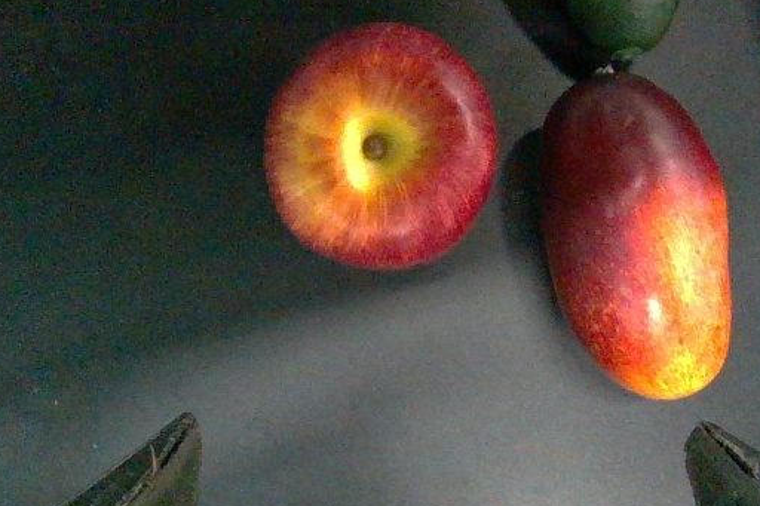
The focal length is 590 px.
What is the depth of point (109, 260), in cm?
23.6
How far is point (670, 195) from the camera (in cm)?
18.6
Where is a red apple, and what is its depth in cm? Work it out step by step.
Position in the image: (380, 125)
Opposite edges: (380, 23), (380, 269)
Apparent span = 269 - 23 = 246 px
Physical span ≈ 7.5 cm
Depth = focal length * physical span / apparent span = 590 * 7.5 / 246 = 18.0 cm
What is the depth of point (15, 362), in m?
0.236
